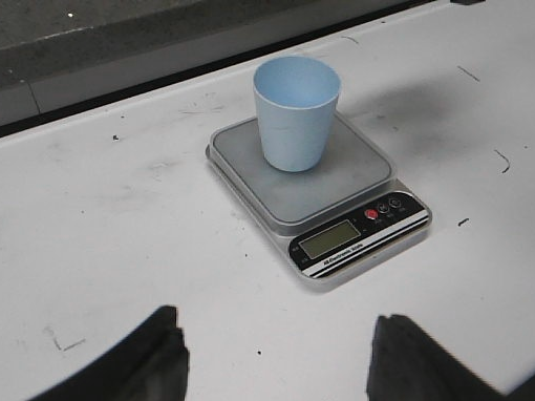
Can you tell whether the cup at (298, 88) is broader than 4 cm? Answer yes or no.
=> yes
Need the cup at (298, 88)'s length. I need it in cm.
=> approximately 10.1 cm
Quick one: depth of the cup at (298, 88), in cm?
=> approximately 46.7 cm
